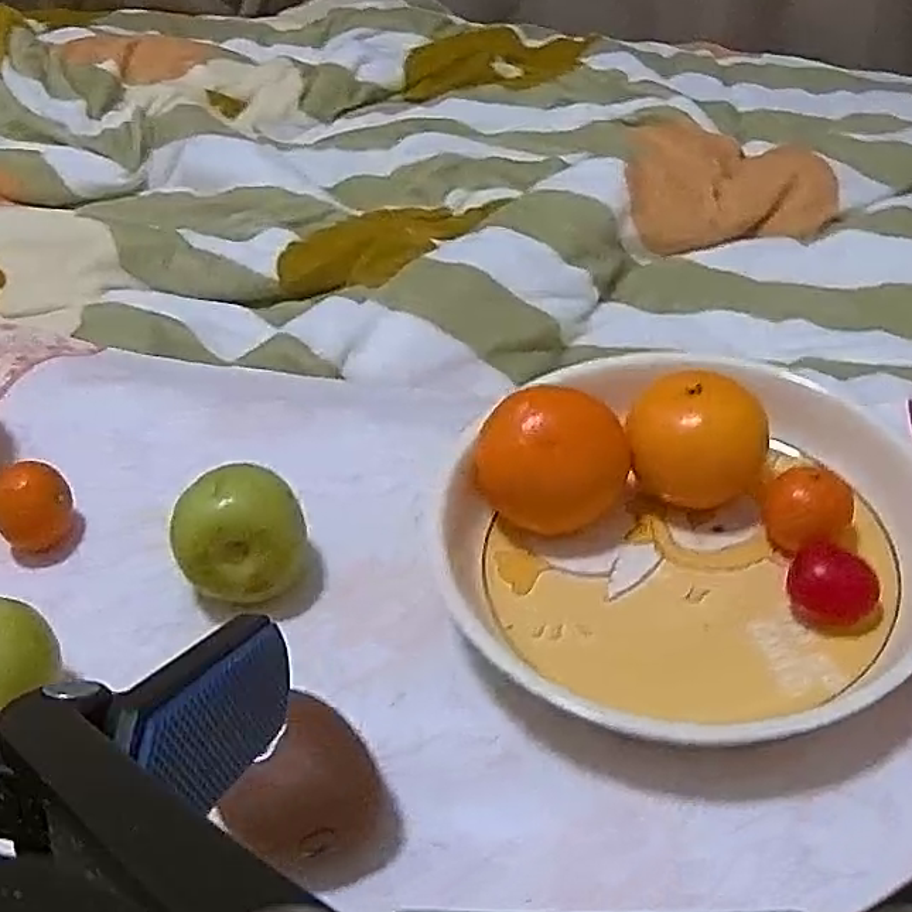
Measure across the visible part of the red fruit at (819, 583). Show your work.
Real span ≈ 3.5 cm
Edge pixels: (788, 570), (875, 608)
Span in the image = √((875 - 788)² + (608 - 570)²) = 95 px
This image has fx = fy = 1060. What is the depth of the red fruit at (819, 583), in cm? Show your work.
Distance from the camera = focal length × real span / span in the image = 1060 × 3.5 / 95 = 39.1 cm
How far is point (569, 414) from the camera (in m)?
0.402
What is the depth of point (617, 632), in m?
0.379
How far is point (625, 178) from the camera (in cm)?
96.0
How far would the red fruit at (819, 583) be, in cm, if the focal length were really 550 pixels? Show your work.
Distance from the camera = focal length × real span / span in the image = 550 × 3.5 / 95 = 20.3 cm
